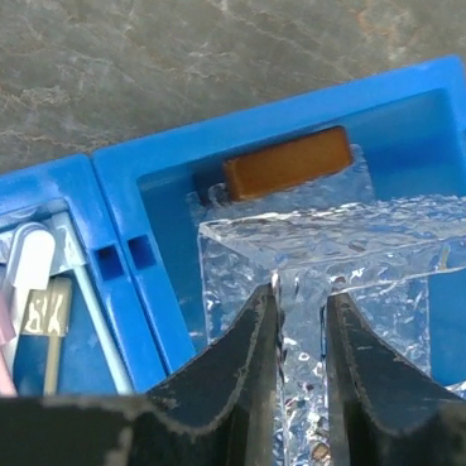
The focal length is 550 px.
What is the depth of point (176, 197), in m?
0.269
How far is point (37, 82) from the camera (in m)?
0.267
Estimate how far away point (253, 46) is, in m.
0.308
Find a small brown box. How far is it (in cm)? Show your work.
Location: (272, 169)
Endpoints: (226, 183), (349, 145)
Size in pixels = √((349 - 226)² + (183 - 145)²) = 129 px
Actual size ≈ 5.7 cm
Depth = focal length × actual size / size in pixels = 550 × 5.7 / 129 = 24.3 cm
